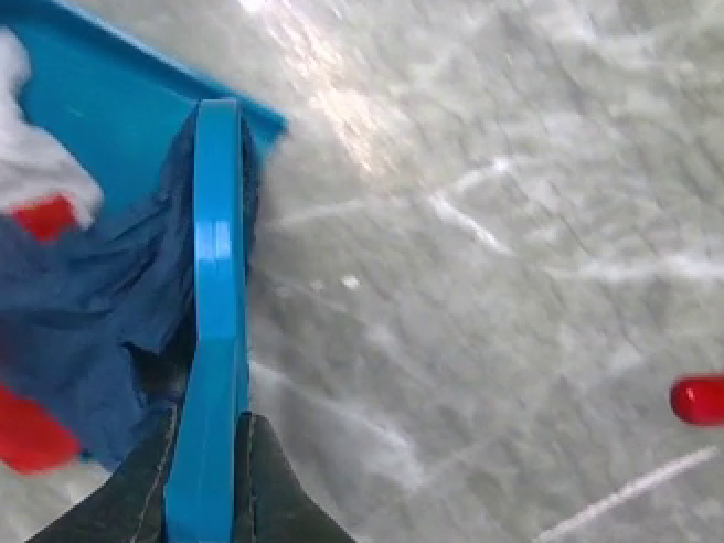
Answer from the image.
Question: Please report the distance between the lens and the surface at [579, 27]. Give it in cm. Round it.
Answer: 27 cm.

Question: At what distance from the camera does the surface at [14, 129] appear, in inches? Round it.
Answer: 10 in.

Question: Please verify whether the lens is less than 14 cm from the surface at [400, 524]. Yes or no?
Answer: No.

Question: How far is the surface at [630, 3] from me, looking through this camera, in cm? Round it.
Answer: 27 cm.

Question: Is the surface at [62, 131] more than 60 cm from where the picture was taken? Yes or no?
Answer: No.

